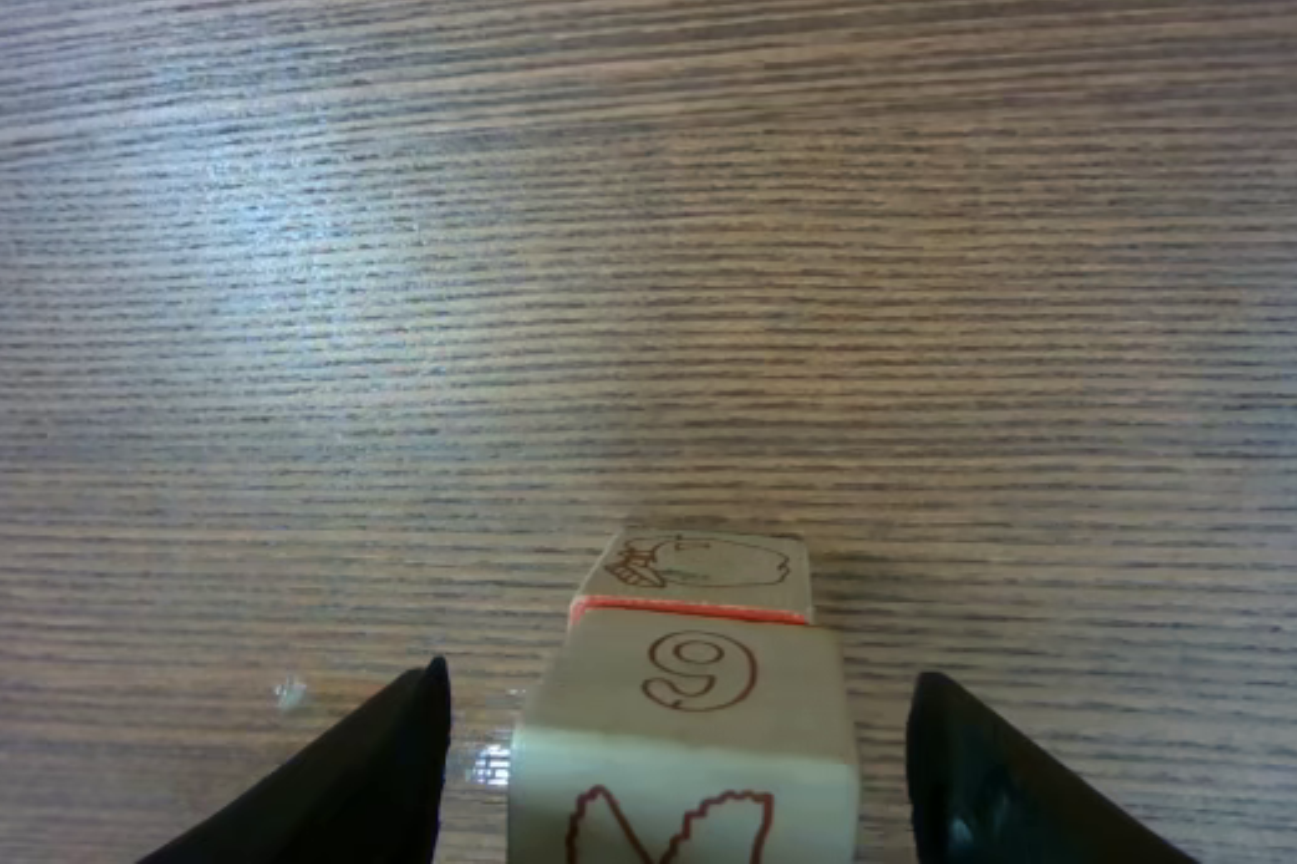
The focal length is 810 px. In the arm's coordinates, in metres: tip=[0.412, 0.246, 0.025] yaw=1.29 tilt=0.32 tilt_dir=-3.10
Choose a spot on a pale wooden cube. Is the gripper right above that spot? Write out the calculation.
Pale wooden cube: at (680, 738)
Going straight down, the gripper lands at: (675, 709)
Error right in the image ≈ 0.003 m
Error up in the image ≈ 0.009 m, ignoring height (the point only appears below the landing spot because of the viewpoint)
Image right, in the arm's axes = (cos(yaw), sin(yaw)) = (cos(1.29), sin(1.29)) = (0.277, 0.961)
Image up, in the arm's axes = (-sin(yaw), cos(yaw)) = (-0.961, 0.277)
Move = error right × image right + error up × image up = 0.003 × (0.277, 0.961) + 0.009 × (-0.961, 0.277) = (-0.008, 0.005) m
Goal = tip + move = (0.412, 0.246) + (-0.008, 0.005) = (0.404, 0.251) m
Length of the move = √((-0.008)² + 0.005²) = 0.009 m
Lined up (within 0.02 m)? 0.009 < 0.02, so yes
